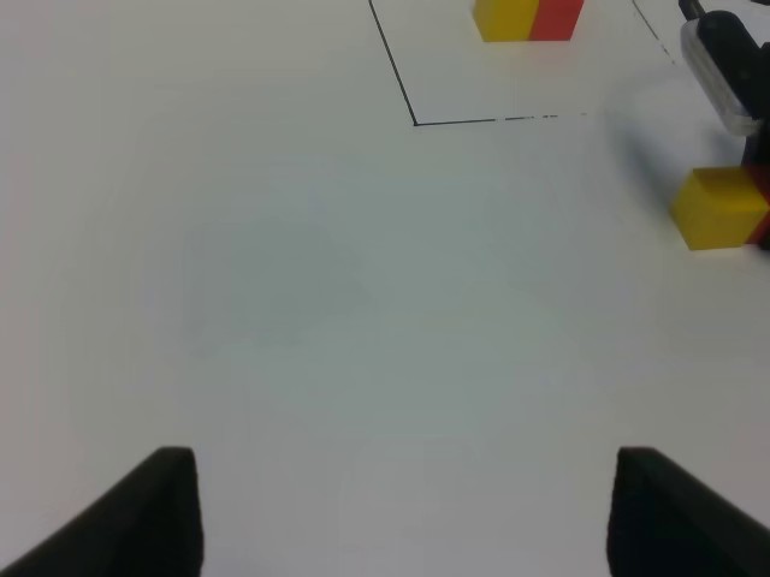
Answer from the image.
Along the direction of approach, how far does the yellow cube seen at (717, 209) lie ahead of the tips? Report lengths in inches. Leave out the unit. 13.0
Relative to the TCP, is the yellow cube seen at (717, 209) off to the right? Answer yes or no. yes
